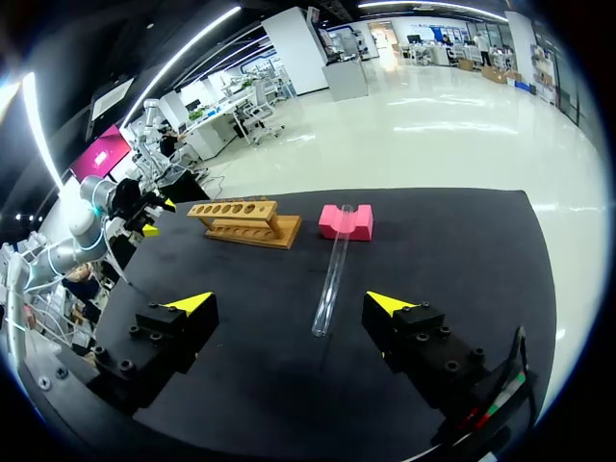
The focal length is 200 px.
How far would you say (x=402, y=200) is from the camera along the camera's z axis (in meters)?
0.33

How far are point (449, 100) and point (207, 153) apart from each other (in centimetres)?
441.0

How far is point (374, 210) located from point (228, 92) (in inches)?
196.00

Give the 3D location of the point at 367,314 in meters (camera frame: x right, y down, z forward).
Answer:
(0.043, 0.054, 0.108)

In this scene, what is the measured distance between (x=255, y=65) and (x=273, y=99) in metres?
1.39

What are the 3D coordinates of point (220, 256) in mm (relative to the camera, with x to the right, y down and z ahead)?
(-158, 69, 410)

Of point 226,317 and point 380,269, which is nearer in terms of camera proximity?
point 380,269

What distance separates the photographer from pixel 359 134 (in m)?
2.18

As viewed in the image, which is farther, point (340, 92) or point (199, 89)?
point (199, 89)

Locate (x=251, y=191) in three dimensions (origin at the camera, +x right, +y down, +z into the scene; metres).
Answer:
(-0.471, -0.357, 2.151)

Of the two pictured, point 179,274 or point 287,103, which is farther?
point 287,103

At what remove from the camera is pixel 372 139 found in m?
2.02

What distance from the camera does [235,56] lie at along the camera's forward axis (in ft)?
14.37

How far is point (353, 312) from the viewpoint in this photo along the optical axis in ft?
0.80

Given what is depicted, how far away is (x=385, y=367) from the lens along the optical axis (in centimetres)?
17.8

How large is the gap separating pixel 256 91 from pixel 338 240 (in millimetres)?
3408

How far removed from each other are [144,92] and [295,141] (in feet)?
16.08

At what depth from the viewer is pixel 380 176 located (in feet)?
5.22

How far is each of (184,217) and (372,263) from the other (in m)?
0.59

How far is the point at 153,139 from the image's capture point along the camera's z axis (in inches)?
92.24

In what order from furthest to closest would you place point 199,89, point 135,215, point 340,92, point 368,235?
point 199,89 > point 340,92 > point 135,215 > point 368,235

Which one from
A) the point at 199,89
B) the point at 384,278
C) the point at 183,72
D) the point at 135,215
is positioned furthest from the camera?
the point at 199,89

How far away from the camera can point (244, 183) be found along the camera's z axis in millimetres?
2339
